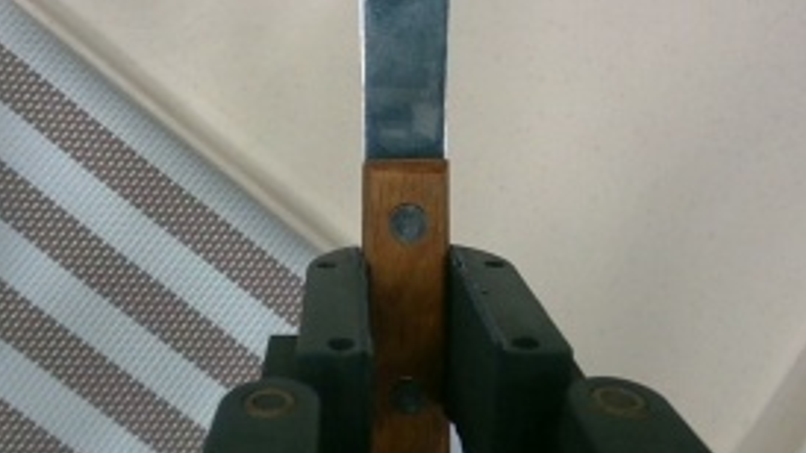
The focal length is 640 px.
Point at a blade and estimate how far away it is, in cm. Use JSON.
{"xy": [407, 25], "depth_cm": 8.7}
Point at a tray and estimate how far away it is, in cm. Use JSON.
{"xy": [675, 125], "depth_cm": 18.3}
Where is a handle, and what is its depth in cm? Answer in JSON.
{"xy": [407, 289], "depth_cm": 9.0}
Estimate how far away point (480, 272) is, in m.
0.088
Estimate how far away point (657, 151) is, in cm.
18.2
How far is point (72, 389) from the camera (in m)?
0.161
